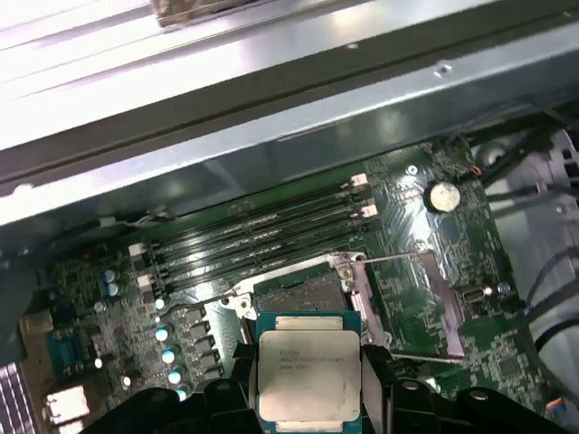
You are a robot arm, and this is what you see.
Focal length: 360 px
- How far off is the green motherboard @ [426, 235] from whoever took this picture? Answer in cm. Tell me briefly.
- Roughly 24.3 cm.
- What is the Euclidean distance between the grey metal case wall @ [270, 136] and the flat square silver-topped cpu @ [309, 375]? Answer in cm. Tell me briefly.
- Somewhere around 10.6 cm.
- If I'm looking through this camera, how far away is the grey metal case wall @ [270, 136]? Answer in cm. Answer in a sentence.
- The depth is 9.5 cm.
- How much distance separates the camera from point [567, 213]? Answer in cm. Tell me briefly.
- 25.4 cm, roughly.
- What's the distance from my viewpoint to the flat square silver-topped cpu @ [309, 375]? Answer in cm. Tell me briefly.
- 15.2 cm or so.
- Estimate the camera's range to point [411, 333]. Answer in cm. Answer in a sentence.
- The depth is 24.1 cm.
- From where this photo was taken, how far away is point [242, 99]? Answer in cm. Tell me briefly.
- Estimated at 9.4 cm.
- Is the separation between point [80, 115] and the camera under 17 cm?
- no
